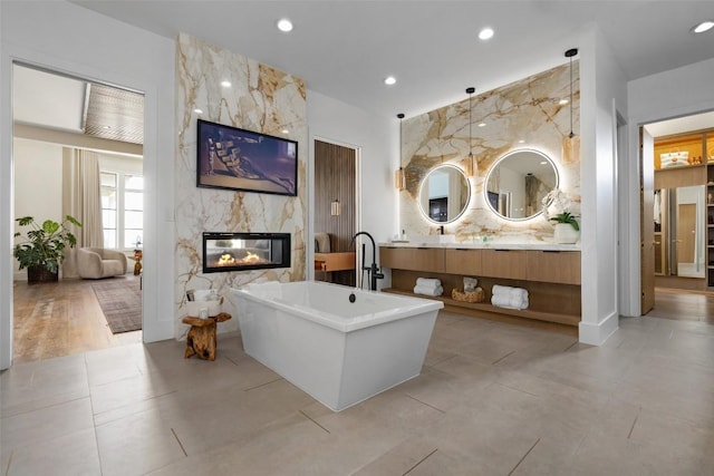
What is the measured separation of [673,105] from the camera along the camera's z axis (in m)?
3.96

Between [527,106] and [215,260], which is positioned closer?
[215,260]

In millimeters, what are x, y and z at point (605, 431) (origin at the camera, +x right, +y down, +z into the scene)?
(1263, 988, 1729)

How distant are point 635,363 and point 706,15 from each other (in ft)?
10.1

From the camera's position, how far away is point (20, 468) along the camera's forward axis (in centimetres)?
146

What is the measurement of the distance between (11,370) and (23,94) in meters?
4.94

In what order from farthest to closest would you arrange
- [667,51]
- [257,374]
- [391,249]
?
[391,249] > [667,51] > [257,374]

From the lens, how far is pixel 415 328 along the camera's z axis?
2.22m

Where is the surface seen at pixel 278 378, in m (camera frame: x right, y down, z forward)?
(-0.55, 0.99, 2.39)

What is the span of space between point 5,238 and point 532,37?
4.87 metres

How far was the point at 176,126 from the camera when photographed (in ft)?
10.9

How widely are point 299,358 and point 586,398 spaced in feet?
5.89

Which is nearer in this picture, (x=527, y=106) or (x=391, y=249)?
(x=527, y=106)

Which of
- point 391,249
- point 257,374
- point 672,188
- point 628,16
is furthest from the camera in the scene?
point 672,188

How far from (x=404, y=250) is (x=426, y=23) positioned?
9.45ft

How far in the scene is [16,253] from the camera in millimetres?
6301

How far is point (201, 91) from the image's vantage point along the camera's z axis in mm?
3434

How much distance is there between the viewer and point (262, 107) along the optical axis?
3891 millimetres

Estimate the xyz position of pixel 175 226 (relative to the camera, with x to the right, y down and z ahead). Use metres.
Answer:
(-1.77, -0.11, 3.31)

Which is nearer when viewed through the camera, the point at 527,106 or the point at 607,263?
the point at 607,263

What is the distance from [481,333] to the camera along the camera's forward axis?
3.51 metres

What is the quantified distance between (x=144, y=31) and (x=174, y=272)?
7.61 ft

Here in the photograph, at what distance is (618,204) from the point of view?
4.29 metres
